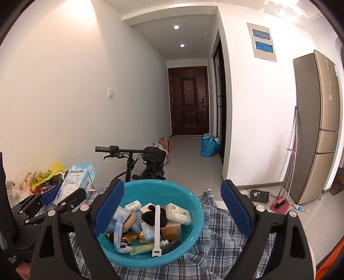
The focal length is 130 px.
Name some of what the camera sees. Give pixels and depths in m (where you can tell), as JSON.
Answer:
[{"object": "blue plaid cloth", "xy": [225, 248], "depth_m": 0.255}, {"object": "box", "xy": [77, 183], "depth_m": 0.156}, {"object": "bicycle", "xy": [133, 154]}, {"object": "basin", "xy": [193, 236], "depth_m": 0.247}, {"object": "white strap", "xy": [157, 228], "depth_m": 0.280}]

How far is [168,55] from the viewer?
3.182 metres

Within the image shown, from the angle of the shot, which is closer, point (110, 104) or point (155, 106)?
point (110, 104)

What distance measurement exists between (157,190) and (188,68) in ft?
13.206

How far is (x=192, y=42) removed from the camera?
227.8cm

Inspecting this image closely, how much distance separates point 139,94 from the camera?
1961mm

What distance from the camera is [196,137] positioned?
13.164ft

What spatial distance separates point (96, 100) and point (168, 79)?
10.731 ft

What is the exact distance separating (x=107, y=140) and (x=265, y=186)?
2.121 meters

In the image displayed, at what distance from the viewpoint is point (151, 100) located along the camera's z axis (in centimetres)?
248.4

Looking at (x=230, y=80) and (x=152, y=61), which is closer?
(x=230, y=80)

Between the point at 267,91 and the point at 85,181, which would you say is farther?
the point at 267,91

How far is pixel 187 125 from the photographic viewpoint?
13.713 feet

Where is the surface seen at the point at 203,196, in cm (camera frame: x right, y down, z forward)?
(12.6, 20.8, 48.2)

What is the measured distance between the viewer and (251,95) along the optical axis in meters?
1.185

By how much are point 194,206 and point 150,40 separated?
115.29 inches

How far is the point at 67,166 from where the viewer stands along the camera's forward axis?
2.432ft

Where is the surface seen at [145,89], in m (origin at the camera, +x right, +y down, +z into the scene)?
(-0.459, -0.959, 2.153)
